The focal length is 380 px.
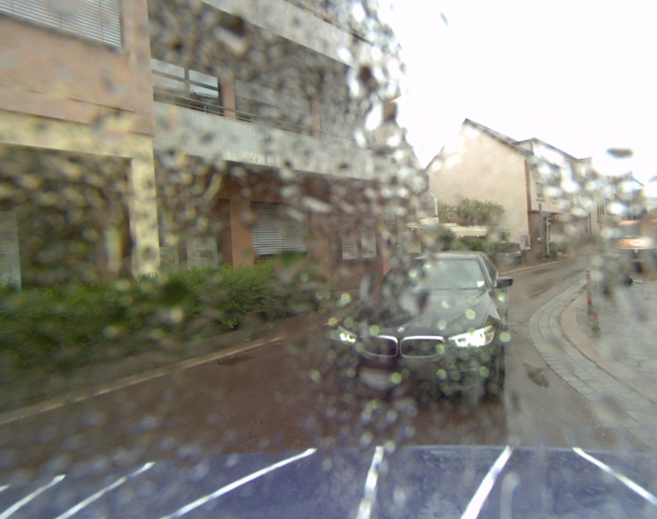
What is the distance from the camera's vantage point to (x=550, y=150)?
27.8m

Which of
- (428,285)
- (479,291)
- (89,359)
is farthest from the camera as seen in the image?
(428,285)

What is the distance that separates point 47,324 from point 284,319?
406 cm

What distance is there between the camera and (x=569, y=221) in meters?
30.6

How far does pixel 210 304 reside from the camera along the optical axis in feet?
21.5

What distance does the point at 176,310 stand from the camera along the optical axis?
20.6 feet

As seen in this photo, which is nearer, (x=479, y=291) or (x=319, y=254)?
(x=479, y=291)

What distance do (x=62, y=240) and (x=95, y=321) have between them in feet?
17.0

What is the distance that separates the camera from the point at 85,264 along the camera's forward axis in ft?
31.0

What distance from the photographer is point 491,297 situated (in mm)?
4616

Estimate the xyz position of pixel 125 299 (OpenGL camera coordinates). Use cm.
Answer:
(-277, -56, -583)

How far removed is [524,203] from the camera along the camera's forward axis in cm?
2561

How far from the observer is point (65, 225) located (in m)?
9.47

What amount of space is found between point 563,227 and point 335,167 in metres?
26.8

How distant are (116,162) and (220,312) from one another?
299 centimetres

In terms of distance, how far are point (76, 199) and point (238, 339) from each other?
15.7 ft

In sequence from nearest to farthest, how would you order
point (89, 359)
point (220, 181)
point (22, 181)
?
point (89, 359)
point (22, 181)
point (220, 181)

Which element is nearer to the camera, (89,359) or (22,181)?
(89,359)

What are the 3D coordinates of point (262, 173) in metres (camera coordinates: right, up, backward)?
(-1.63, 2.25, -10.30)

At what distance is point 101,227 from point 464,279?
7816 millimetres

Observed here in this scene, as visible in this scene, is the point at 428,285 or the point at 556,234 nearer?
the point at 428,285

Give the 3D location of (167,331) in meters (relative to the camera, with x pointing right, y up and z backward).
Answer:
(-2.32, -1.06, -6.12)

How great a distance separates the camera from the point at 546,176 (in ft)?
88.8
